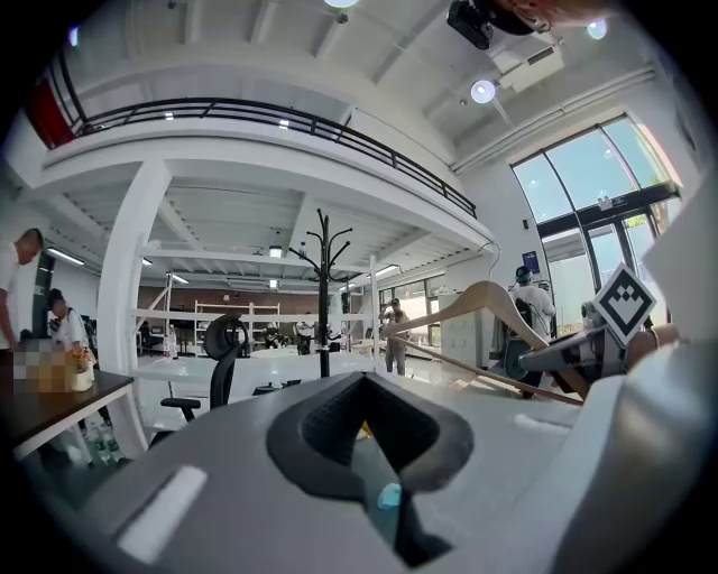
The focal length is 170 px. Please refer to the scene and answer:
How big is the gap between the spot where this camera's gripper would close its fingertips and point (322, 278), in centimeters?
81.9

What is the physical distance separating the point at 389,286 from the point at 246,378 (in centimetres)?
465.3

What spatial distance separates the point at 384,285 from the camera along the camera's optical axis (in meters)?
5.520

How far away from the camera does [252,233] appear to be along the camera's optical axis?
2544mm

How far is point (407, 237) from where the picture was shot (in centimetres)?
298.0

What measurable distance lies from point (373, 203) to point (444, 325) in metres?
3.388

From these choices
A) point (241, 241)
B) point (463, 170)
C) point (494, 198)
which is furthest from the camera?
point (463, 170)

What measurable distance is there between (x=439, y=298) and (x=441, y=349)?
4.168ft

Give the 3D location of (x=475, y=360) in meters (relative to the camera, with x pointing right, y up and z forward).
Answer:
(2.477, -1.635, 3.090)

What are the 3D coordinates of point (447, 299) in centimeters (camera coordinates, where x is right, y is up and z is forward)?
(204.5, -34.7, 375.9)

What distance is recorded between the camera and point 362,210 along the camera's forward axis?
226.4 cm

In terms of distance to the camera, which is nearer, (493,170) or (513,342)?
(513,342)

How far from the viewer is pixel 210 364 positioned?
1.052 m

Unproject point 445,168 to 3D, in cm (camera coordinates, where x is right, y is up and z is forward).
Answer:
(213.7, 294.4, 349.8)

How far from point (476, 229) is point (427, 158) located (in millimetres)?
1989

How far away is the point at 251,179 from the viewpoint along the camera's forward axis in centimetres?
120.8

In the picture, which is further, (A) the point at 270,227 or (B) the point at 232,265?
(A) the point at 270,227

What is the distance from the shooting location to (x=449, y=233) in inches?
95.25

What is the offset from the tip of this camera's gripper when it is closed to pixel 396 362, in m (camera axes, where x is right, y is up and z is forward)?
(0.691, -1.469, 3.002)

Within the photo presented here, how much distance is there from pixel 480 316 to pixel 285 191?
14.381 feet

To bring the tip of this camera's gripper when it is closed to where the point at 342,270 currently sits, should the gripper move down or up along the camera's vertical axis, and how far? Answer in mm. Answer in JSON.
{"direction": "up", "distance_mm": 180}

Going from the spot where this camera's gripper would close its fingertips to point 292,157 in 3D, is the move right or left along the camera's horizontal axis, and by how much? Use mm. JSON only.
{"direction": "left", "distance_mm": 622}

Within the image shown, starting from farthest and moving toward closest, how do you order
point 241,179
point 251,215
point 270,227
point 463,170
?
1. point 463,170
2. point 270,227
3. point 251,215
4. point 241,179

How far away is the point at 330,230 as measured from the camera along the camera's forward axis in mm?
2747

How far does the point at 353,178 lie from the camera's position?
1532 millimetres

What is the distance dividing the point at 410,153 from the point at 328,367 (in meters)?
3.952

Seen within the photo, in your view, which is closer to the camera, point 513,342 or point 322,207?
point 322,207
